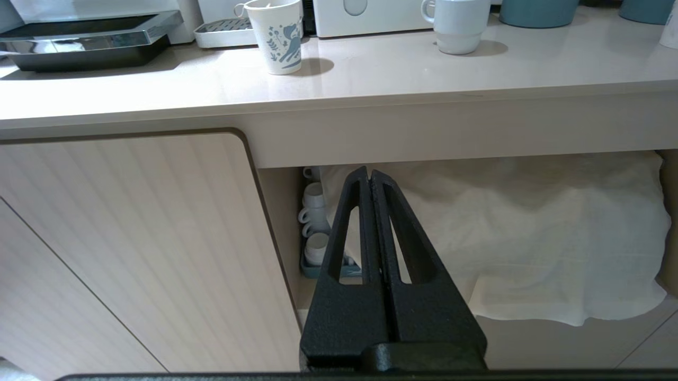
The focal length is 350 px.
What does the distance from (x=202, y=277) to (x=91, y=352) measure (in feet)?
1.69

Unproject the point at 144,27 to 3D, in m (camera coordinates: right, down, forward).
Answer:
(-0.310, -0.257, 0.545)

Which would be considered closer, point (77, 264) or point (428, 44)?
point (428, 44)

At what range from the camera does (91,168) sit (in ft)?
1.67

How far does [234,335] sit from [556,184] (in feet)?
2.57

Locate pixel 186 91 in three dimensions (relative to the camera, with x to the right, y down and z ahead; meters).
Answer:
(-0.219, -0.139, 0.488)

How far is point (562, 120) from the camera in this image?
0.46m

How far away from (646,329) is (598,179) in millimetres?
408

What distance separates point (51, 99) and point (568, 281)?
98.2 centimetres

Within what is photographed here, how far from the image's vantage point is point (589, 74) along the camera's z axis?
439mm

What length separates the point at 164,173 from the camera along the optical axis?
0.51m

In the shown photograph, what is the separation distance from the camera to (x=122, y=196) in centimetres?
53.9

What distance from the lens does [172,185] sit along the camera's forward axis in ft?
1.72

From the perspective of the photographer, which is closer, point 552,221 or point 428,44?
point 428,44

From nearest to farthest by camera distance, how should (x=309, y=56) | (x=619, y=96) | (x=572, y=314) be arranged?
(x=619, y=96)
(x=309, y=56)
(x=572, y=314)

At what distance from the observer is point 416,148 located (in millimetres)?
486

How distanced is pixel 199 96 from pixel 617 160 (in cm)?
82.6

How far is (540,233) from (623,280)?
21.4 centimetres

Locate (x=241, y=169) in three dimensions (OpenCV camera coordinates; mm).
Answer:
(-144, -31, 498)

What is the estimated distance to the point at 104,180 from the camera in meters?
0.52

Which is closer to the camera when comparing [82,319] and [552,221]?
[552,221]

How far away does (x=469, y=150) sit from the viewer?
489 millimetres

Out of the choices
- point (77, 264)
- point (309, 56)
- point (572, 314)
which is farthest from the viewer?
point (572, 314)
